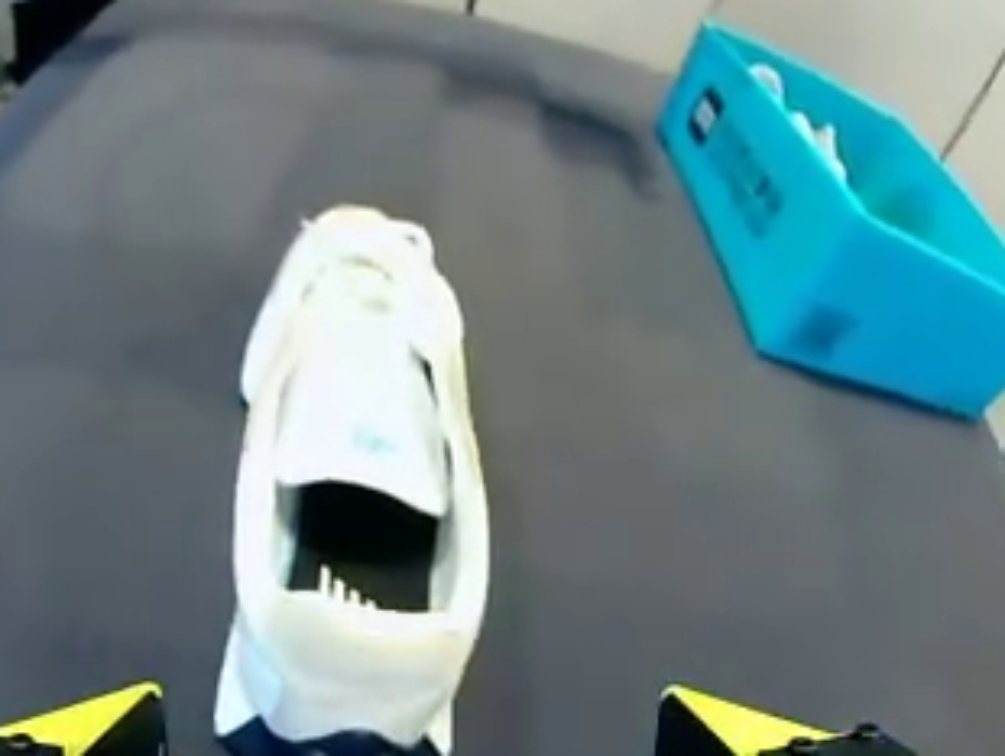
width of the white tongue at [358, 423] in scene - 2 inches
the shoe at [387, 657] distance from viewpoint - 7 inches
